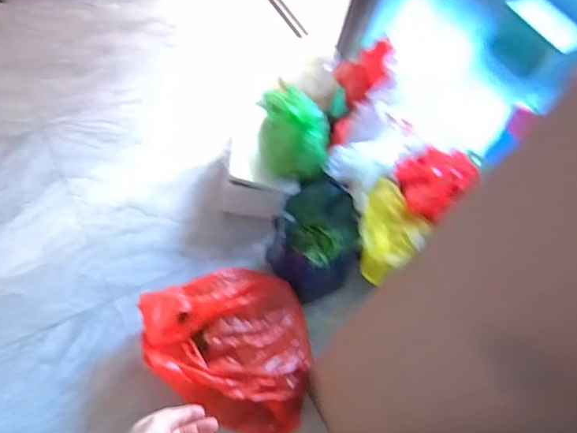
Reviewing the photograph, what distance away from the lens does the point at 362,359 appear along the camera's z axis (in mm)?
1054

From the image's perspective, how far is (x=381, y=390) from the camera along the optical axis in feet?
3.44

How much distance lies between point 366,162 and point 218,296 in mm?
586

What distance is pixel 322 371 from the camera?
1243 mm

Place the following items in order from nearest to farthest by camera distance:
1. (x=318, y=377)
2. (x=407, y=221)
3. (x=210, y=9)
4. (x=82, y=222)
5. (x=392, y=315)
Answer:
(x=392, y=315) → (x=318, y=377) → (x=407, y=221) → (x=82, y=222) → (x=210, y=9)

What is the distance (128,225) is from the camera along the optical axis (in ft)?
5.06

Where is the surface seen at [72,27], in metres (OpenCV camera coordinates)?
(-0.925, -0.804, 1.999)

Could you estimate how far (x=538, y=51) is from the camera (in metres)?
2.22

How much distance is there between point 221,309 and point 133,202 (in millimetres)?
583

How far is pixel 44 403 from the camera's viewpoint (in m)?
1.27

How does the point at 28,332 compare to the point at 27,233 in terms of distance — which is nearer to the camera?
the point at 28,332

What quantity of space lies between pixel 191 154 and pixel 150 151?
0.15 metres

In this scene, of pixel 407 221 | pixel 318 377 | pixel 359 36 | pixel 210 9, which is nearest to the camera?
pixel 318 377

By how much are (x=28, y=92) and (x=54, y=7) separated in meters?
0.48

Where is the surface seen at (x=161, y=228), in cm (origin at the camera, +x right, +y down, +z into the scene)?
(-41.7, 4.0, 153.9)

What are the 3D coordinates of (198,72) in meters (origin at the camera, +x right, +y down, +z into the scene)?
(-0.366, -0.570, 1.920)

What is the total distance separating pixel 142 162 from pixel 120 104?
0.29m

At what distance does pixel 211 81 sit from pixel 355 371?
1272mm

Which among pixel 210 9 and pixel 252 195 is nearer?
pixel 252 195

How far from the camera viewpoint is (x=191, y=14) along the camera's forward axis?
2.16m

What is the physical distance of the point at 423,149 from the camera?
153.7cm

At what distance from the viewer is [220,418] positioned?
129.1 cm

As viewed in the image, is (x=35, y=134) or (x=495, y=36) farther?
(x=495, y=36)
